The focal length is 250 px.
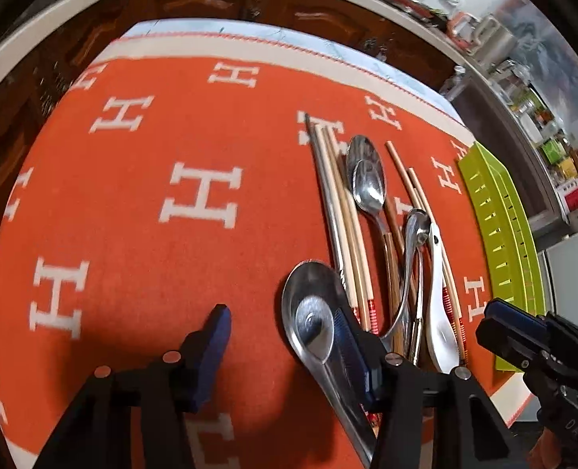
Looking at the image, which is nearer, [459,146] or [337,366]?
[337,366]

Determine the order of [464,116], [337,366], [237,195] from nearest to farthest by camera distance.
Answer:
[337,366] → [237,195] → [464,116]

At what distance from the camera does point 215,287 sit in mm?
126

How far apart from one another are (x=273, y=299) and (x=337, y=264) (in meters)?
0.05

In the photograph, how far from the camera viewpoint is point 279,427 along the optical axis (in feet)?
0.34

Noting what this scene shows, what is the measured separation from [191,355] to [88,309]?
0.258 ft

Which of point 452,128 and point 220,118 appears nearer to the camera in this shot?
point 220,118

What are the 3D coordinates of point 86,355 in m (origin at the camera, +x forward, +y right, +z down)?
(0.086, -0.109, 0.064)

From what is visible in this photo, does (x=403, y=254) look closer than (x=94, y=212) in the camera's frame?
No

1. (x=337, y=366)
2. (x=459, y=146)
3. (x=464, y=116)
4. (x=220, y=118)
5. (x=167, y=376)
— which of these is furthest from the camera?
(x=464, y=116)

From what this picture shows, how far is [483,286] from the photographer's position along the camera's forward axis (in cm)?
20.4

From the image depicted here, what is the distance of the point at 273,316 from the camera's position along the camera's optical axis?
129 millimetres

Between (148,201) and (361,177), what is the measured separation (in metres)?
0.15

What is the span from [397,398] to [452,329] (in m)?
0.14

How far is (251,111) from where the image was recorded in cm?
18.7

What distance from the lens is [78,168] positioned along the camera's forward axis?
0.12m

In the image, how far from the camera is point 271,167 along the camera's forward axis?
168 millimetres

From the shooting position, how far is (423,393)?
5.9 centimetres

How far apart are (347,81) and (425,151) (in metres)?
0.13

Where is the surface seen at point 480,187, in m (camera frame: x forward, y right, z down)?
(0.241, 0.247, -0.065)

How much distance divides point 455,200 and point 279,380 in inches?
10.46

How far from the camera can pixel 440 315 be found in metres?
0.15

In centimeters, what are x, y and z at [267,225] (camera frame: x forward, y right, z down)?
(15.0, -1.3, -0.5)
